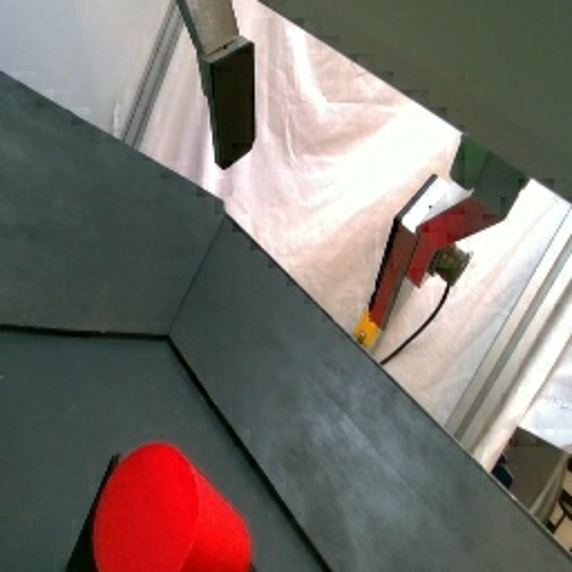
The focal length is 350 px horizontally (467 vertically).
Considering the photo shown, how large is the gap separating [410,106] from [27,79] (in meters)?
0.853

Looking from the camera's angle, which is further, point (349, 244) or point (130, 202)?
point (349, 244)

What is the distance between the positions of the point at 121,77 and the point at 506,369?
1.042 metres

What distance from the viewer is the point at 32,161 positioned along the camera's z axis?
0.387 metres

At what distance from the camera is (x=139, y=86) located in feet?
3.186

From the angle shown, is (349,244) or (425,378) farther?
(349,244)

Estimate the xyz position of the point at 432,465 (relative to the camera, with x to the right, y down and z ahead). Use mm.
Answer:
(190, 165, 430)

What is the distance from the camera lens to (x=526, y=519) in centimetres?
40.1

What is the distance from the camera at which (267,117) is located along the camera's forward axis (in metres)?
0.790

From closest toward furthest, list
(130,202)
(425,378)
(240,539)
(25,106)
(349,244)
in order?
1. (240,539)
2. (25,106)
3. (130,202)
4. (425,378)
5. (349,244)

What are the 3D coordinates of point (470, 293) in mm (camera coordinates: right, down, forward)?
(296, 6, 538)

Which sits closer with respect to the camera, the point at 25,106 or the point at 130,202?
the point at 25,106

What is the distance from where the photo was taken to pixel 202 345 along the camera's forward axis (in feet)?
1.695

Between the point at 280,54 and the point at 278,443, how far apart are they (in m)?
0.647

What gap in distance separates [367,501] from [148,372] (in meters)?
0.296

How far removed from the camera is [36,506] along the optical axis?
0.255 meters

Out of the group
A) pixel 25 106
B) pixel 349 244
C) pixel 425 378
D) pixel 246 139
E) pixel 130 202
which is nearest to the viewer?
pixel 246 139

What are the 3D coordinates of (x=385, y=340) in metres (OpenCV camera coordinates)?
(0.183, 0.067, 0.603)

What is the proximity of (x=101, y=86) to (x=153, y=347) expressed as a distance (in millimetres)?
714

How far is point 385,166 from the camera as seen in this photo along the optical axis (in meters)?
0.637

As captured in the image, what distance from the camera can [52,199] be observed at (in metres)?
0.402

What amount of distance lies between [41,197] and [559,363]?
26.03 inches

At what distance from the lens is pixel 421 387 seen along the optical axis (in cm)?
55.9
